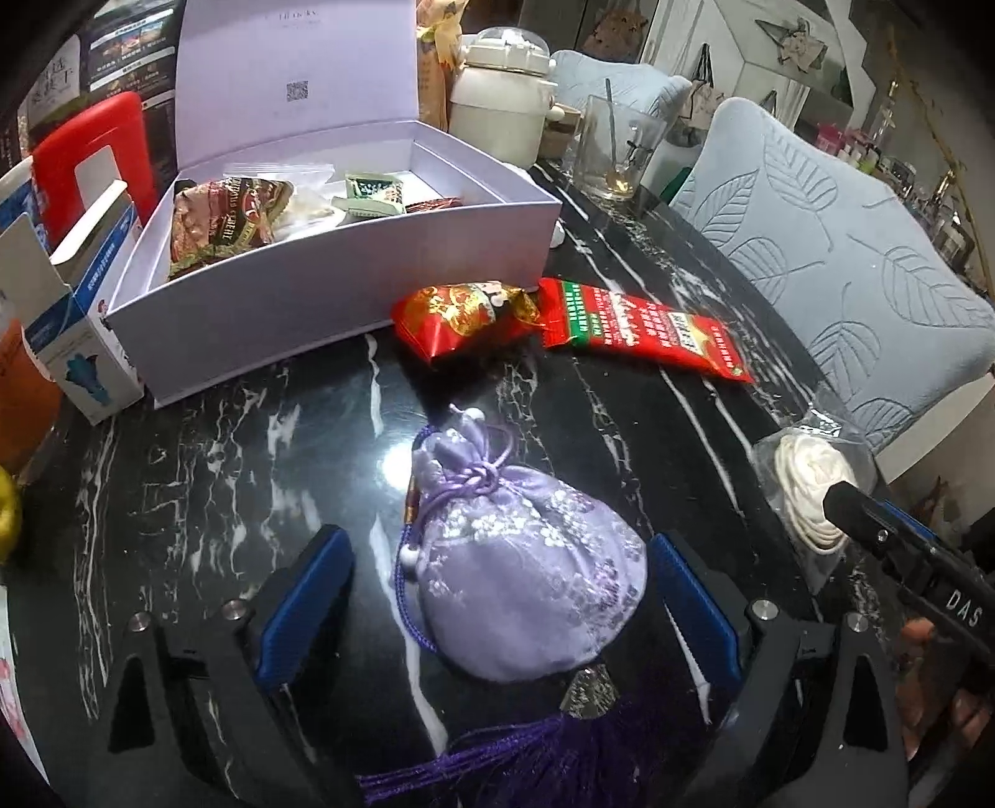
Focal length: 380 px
If a grayscale depth render shows close things white and distant things black, which would be whiter, the small red snack packet at <440, 321> or the lilac brocade pouch?
Answer: the lilac brocade pouch
To get the lilac box at <236, 315> out of the picture by the shortest sideways route, do I slide it left or right?
Answer: left
In a camera frame with z pointing forward, is the z-offset from the lilac brocade pouch to the small red snack packet at <440, 321> positive or negative?
Answer: positive
